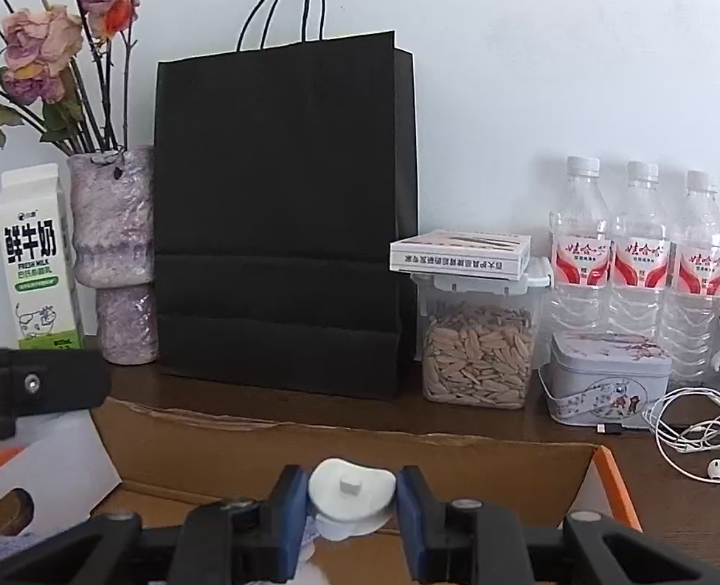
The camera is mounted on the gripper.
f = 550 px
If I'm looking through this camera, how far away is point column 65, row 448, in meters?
0.301 m.
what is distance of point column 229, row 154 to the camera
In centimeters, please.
It's roughly 49.9 cm from the lens.
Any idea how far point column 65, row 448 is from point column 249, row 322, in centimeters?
I'd say 24.6 cm.
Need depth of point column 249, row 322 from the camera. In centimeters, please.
That's 52.4 cm.
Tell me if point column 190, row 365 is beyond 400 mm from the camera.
Yes
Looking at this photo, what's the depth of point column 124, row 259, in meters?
About 0.542 m.
